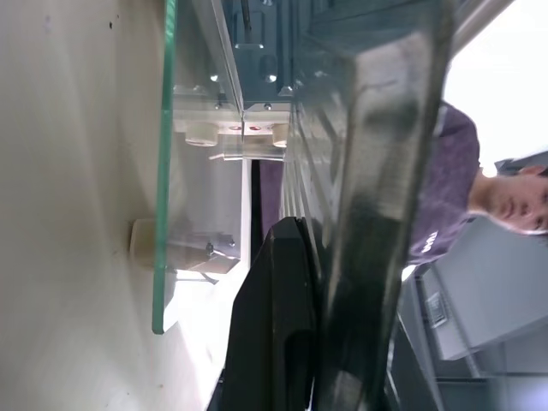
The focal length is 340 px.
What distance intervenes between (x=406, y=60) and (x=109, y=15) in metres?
0.123

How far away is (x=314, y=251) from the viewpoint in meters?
0.066

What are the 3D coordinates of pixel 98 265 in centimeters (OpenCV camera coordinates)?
(-6.6, 2.2, 12.6)

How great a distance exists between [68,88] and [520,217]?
1.073 metres

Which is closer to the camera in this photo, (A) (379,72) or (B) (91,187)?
(A) (379,72)

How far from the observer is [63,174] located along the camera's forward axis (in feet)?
0.350

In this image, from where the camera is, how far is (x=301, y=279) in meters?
0.065

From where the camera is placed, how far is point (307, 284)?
0.211 feet

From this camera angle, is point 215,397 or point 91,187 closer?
point 215,397

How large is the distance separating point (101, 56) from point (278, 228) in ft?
0.318

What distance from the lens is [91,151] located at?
11.9 centimetres

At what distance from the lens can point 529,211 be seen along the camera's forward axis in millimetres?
887

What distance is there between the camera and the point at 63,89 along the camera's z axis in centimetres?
10.5

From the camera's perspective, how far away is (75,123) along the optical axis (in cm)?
11.1

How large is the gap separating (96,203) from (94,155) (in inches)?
0.69

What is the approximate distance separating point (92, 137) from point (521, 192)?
1.062 metres

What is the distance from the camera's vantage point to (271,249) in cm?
7.3

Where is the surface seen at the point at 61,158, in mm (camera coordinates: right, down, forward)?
(-67, -15, 106)

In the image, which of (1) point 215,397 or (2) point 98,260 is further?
(2) point 98,260

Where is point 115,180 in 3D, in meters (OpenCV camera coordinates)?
(-0.064, -0.011, 0.135)

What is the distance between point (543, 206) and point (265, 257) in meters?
1.080
